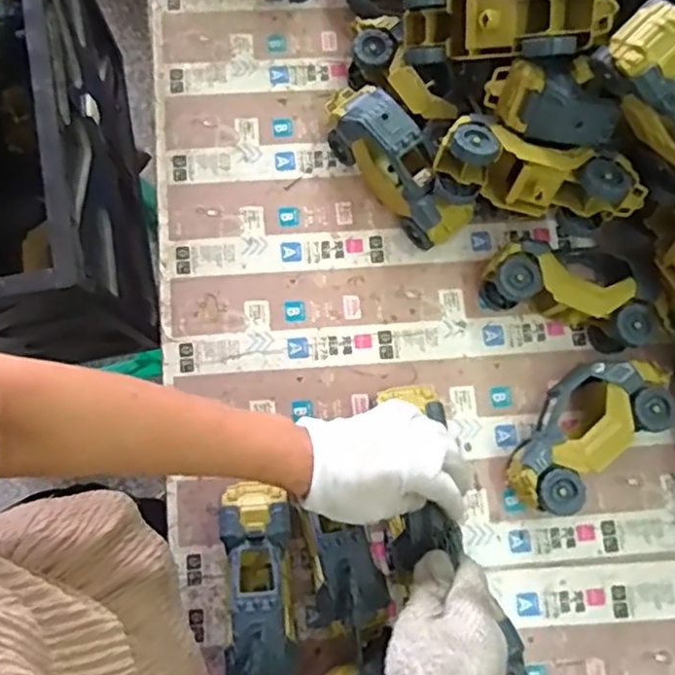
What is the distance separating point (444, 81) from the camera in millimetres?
632

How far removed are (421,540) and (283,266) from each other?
275 mm

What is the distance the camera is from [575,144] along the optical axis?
1.781 ft

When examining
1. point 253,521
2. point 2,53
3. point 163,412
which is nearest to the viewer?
point 163,412

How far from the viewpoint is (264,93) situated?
0.65 meters

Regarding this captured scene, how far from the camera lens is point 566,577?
0.61 meters

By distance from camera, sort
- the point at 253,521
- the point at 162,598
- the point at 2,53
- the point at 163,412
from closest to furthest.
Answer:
the point at 163,412
the point at 162,598
the point at 253,521
the point at 2,53

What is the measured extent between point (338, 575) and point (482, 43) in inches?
17.43

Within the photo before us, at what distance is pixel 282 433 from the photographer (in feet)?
1.47

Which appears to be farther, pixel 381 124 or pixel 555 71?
pixel 381 124

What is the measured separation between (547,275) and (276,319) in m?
0.25

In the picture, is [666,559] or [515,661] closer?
[515,661]

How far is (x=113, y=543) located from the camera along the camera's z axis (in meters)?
0.46

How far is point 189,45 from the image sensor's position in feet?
2.16

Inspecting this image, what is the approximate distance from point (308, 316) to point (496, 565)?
282mm

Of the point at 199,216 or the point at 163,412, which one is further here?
the point at 199,216

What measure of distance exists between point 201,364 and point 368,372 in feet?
0.51

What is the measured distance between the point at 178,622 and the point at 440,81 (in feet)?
1.74

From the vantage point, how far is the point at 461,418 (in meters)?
0.62

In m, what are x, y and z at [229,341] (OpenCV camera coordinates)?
(-0.102, 0.004, 0.611)

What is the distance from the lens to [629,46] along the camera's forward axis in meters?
0.46

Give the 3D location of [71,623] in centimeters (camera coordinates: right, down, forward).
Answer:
(-13.6, 14.6, 33.3)

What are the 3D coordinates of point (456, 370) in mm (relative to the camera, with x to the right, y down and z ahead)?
(113, 31, 628)
